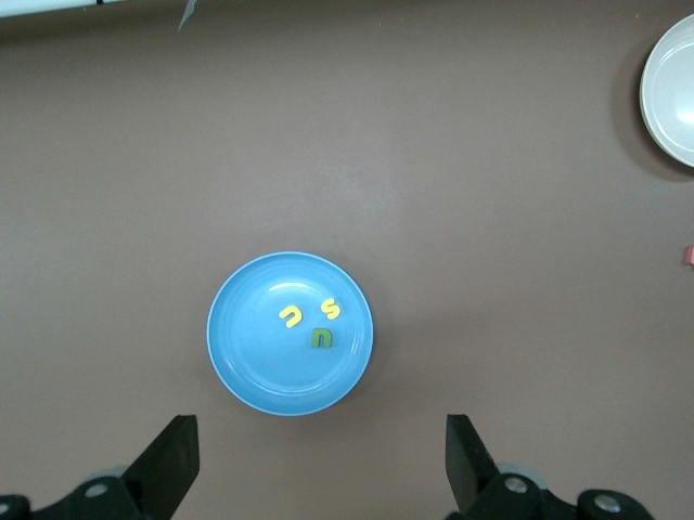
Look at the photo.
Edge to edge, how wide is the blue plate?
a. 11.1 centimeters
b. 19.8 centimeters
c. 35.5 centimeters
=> b
